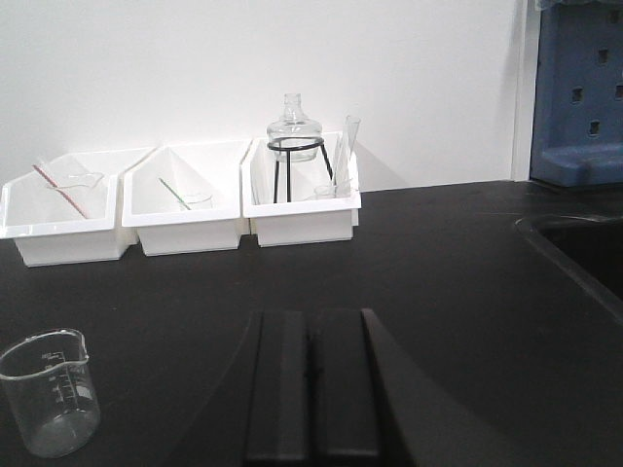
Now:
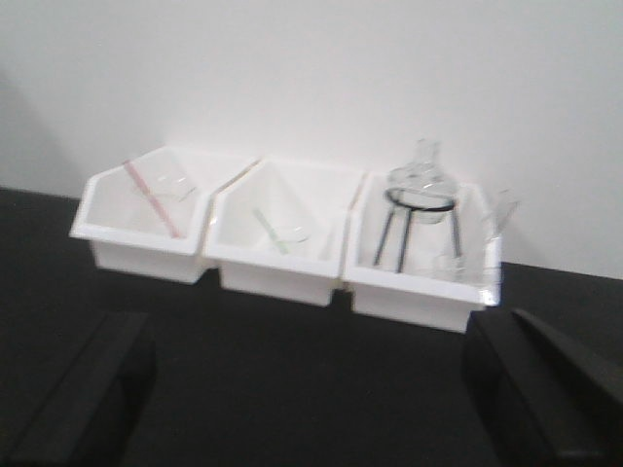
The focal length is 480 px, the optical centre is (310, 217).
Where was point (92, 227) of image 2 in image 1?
[14, 227]
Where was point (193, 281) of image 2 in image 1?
[117, 256]
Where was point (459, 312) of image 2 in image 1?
[340, 222]
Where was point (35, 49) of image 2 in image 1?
out of view
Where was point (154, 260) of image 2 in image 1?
[78, 243]
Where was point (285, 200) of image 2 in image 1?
[188, 179]
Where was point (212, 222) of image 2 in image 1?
[124, 197]
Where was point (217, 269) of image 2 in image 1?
[138, 244]
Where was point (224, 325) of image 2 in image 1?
[153, 276]
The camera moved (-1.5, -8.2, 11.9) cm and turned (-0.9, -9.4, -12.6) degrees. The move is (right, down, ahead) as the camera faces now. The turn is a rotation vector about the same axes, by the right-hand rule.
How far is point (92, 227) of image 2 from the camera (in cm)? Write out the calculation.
In image 1: (14, 227)
Lens distortion: small
Corrected for the turn = (14, 227) rotated by (0.9, 9.4, 12.6) degrees = (118, 168)
Disparity in y = 168 - 227 = -59 px
Pixels from centre = 168 - 217 = -49 px
Depth = (focal length * move down - pixels from centre * move ahead) / disparity = (480 * (-8.2) - (-49) * 11.9) / (-59) = (-3936 - (-583.1)) / (-59) = -3352.9 / (-59) = 56.8 cm
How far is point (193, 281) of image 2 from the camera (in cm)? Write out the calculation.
In image 1: (117, 256)
Lens distortion: small
Corrected for the turn = (117, 256) rotated by (0.9, 9.4, 12.6) degrees = (200, 214)
Disparity in y = 214 - 281 = -67 px
Pixels from centre = 214 - 217 = -3 px
Depth = (focal length * move down - pixels from centre * move ahead) / disparity = (480 * (-8.2) - (-3) * 11.9) / (-67) = (-3936 - (-35.7)) / (-67) = -3900.3 / (-67) = 58.2 cm
